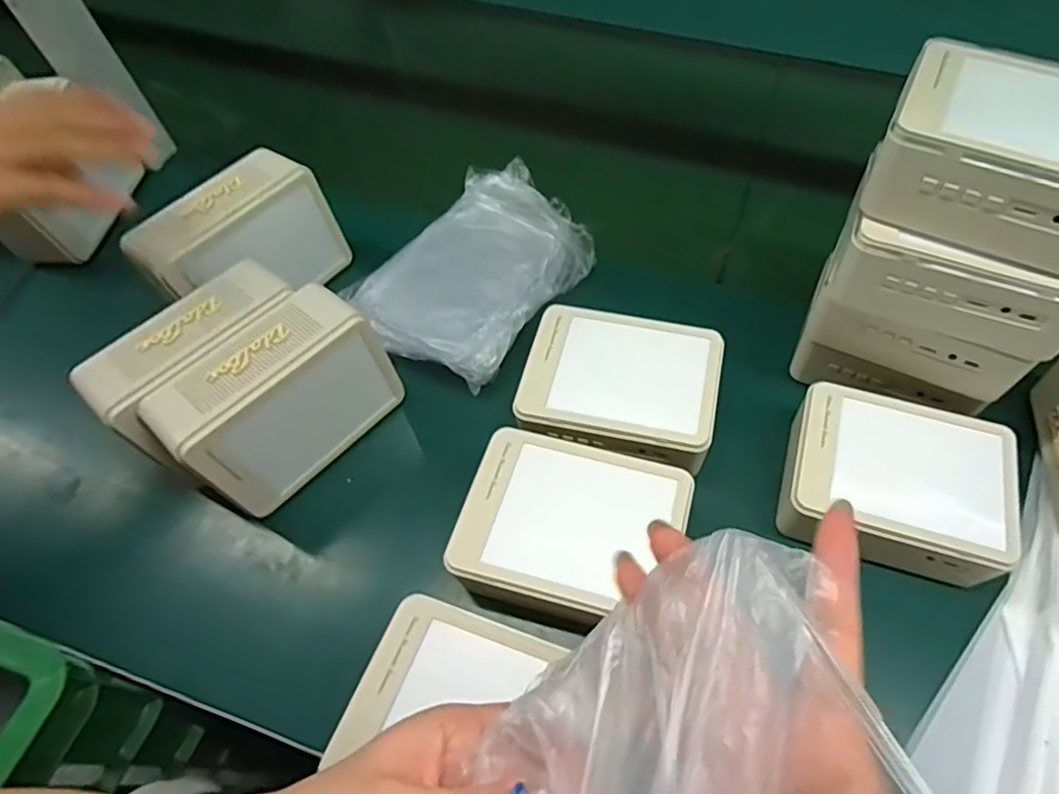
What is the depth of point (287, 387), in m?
0.397
